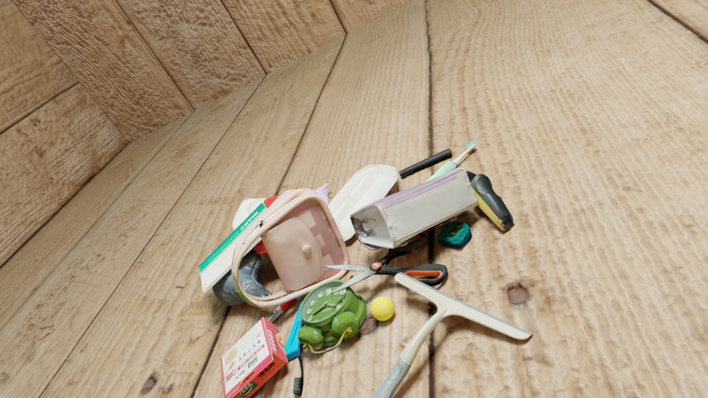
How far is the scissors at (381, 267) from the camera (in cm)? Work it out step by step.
Edge pixels: (325, 266), (422, 234)
Actual span parallel to the image plane ≈ 18.3 cm
Span in pixels = √((422 − 325)² + (266 − 234)²) = 102 px
Focal length ≈ 510 px
Distance = focal length × actual span ÷ span in pixels = 510 × 18.3 ÷ 102 = 91.5 cm
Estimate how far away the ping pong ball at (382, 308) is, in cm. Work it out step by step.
Edge pixels: (382, 296), (382, 321)
Actual span parallel to the image plane ≈ 4.2 cm
Span in pixels = 321 − 296 = 25 px
Distance = focal length × actual span ÷ span in pixels = 510 × 4.2 ÷ 25 = 85.7 cm
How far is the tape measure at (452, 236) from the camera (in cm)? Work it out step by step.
Edge pixels: (437, 235), (471, 235)
Actual span parallel to the image plane ≈ 6.3 cm
Span in pixels = 471 − 437 = 34 px
Distance = focal length × actual span ÷ span in pixels = 510 × 6.3 ÷ 34 = 94.5 cm
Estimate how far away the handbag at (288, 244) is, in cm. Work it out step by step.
Edge pixels: (231, 277), (337, 226)
Actual span parallel to the image plane ≈ 22.7 cm
Span in pixels = √((337 − 231)² + (277 − 226)²) = 118 px
Distance = focal length × actual span ÷ span in pixels = 510 × 22.7 ÷ 118 = 98.1 cm
